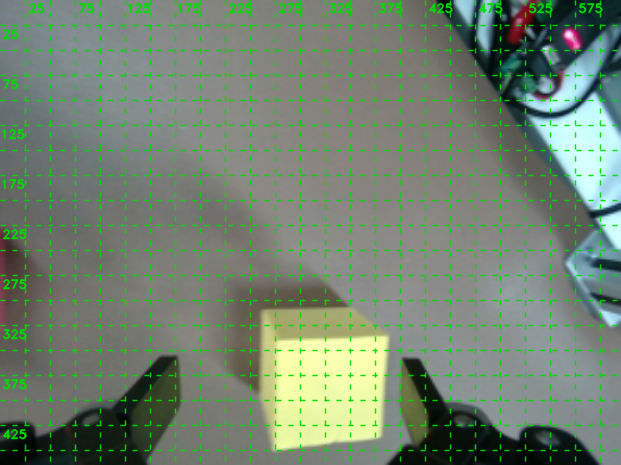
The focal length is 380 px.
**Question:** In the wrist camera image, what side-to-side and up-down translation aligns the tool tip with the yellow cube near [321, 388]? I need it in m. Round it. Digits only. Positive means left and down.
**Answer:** -0.01, 0.02

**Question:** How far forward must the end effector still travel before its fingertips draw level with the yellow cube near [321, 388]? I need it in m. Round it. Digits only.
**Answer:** 0.03

